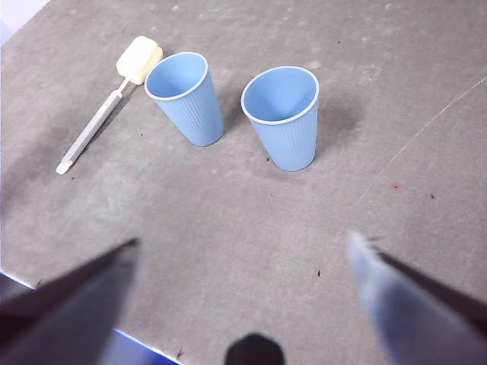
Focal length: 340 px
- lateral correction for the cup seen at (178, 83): left 9.5 cm
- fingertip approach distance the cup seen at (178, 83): 36.7 cm
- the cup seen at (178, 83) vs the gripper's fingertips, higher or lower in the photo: higher
